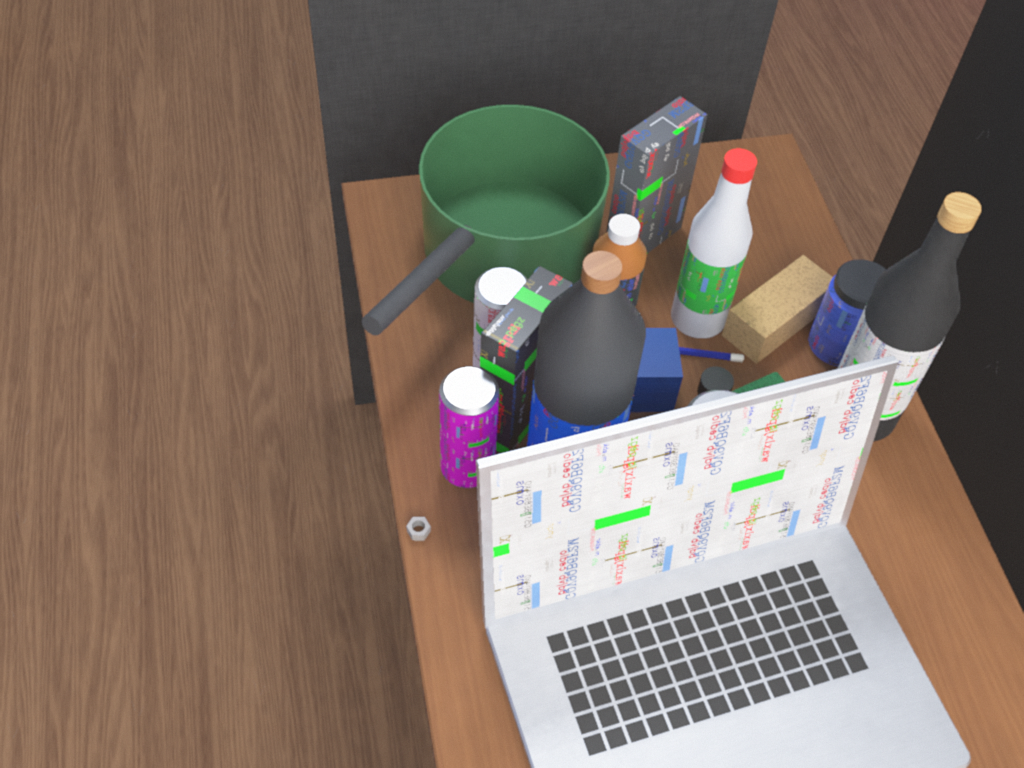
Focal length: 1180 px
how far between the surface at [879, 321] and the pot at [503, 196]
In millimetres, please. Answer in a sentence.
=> I get 483 millimeters.
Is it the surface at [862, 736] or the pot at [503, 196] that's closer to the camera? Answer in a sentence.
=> The surface at [862, 736] is nearer the lens.
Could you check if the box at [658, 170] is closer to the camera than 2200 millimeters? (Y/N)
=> Y
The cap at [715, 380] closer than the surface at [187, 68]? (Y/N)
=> Y
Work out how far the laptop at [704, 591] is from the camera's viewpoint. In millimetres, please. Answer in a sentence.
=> I'd say 1080 millimeters.
